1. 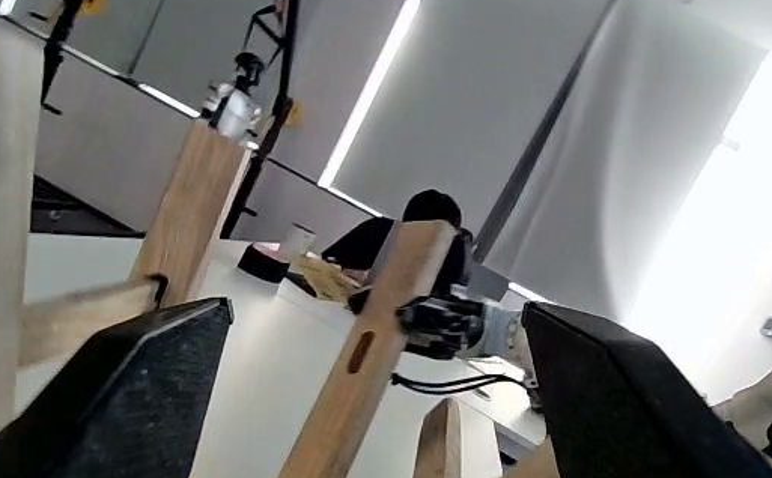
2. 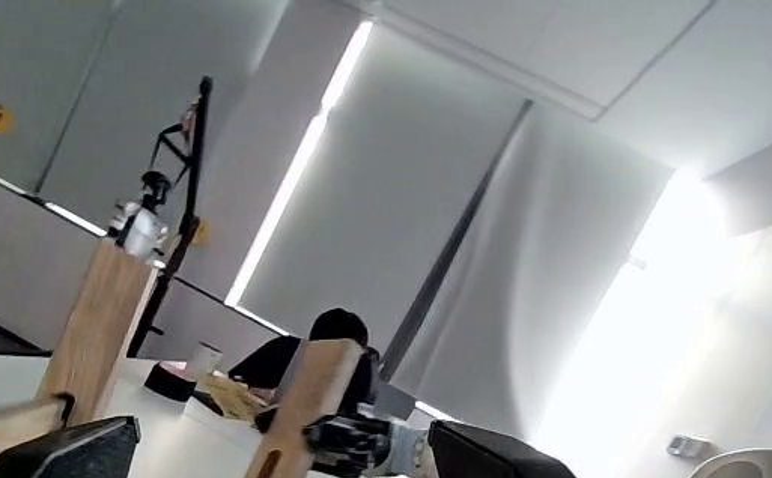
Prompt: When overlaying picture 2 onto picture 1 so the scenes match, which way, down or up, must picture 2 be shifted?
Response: Up.

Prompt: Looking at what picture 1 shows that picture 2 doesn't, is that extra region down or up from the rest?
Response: Down.

